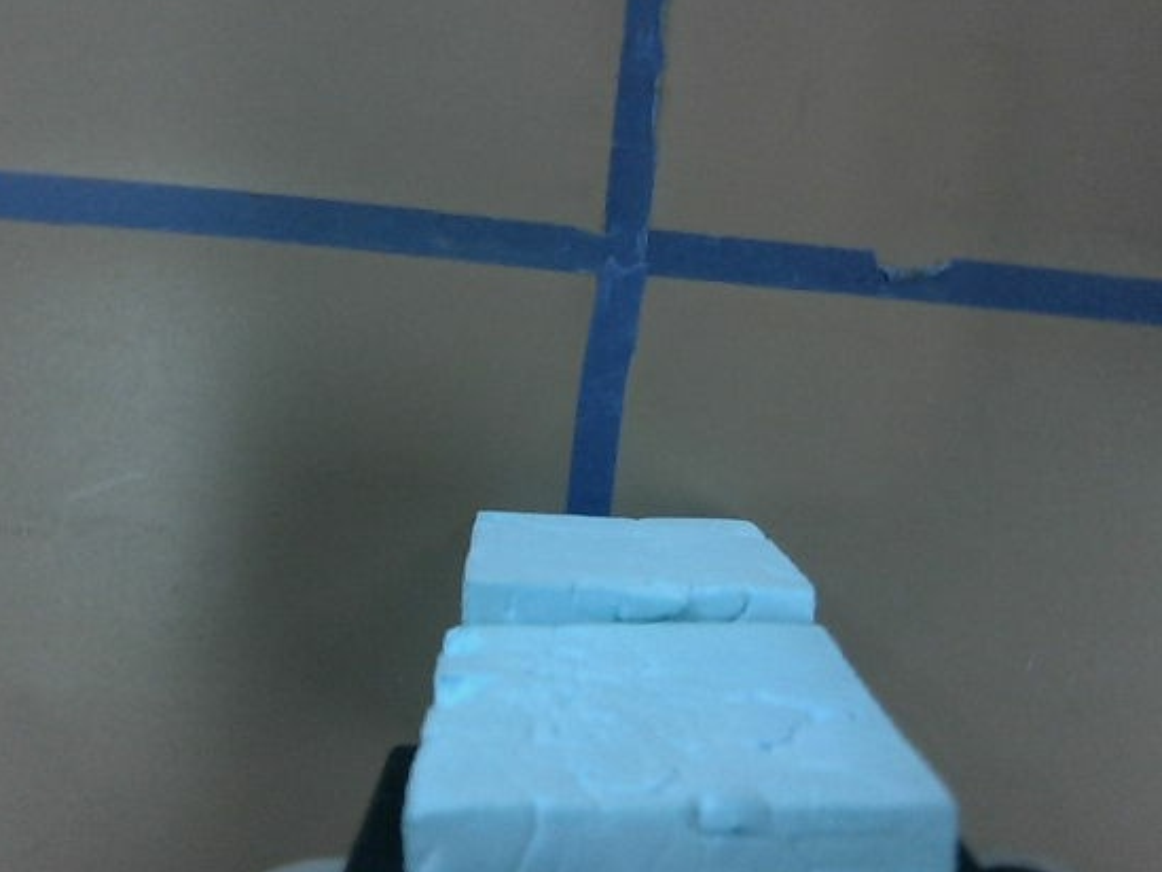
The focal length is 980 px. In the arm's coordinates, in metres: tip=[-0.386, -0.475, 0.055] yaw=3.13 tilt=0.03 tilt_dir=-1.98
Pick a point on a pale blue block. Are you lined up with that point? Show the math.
Pale blue block: at (672, 803)
Going straight down, the gripper lands at: (613, 668)
Gap right in the picture ≈ 0.001 m
Gap up in the picture ≈ 0.020 m (measured in the arm's xy plane; from this camera angle, the point appears below the landing spot)
Picture right, in the arm's axes = (cos(yaw), sin(yaw)) = (cos(3.13), sin(3.13)) = (-1.000, 0.012)
Picture up, in the arm's axes = (-sin(yaw), cos(yaw)) = (-0.012, -1.000)
Move = gap right * picture right + gap up * picture up = 0.001 * (-1.000, 0.012) + 0.020 * (-0.012, -1.000) = (-0.001, -0.020) m
New position = tip + move = (-0.386, -0.475) + (-0.001, -0.020) = (-0.387, -0.495) m
Distance to move = sqrt((-0.001)^2 + (-0.020)^2) = 0.02002 m
Lined up (within 0.02 m)? 0.02002 >= 0.02, so no
